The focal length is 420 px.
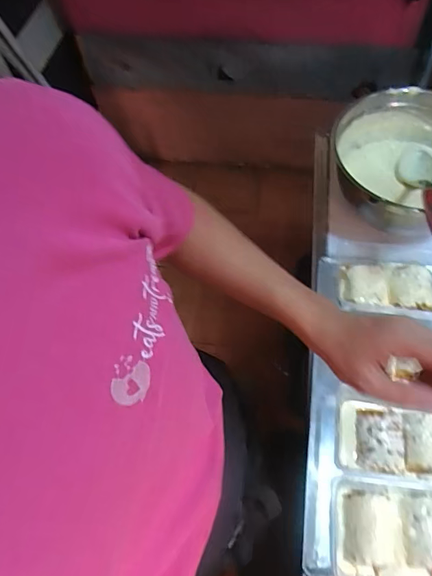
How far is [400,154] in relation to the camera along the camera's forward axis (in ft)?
2.470

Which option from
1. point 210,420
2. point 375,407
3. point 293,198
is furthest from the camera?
point 293,198

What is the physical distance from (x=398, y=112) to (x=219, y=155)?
137.0 cm

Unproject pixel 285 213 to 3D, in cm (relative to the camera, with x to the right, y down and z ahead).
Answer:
(31.9, -34.2, 189.2)

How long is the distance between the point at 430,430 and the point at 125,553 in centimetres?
43.5

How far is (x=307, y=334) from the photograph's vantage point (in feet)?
1.319

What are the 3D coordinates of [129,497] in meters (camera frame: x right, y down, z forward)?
(-0.050, 0.124, 0.267)

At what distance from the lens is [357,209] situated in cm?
74.8

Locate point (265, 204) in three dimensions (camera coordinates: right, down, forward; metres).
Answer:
(0.226, -0.383, 1.897)

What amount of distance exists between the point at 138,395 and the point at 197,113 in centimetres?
179.6

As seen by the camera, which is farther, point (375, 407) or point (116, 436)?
point (375, 407)

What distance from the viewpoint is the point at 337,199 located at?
2.530 feet

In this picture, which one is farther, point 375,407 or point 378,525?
point 375,407

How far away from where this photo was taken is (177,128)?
194.2 cm

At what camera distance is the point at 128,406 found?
0.237m

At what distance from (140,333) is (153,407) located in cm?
4.8

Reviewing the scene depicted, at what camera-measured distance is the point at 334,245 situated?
725mm

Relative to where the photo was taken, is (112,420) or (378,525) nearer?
(112,420)

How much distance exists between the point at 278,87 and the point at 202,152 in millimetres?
541

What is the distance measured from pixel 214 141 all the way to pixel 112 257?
6.099 ft

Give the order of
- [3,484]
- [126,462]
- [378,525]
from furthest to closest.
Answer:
[378,525] → [126,462] → [3,484]

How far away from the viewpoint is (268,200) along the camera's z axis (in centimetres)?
188.7

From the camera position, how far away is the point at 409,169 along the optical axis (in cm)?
75.2
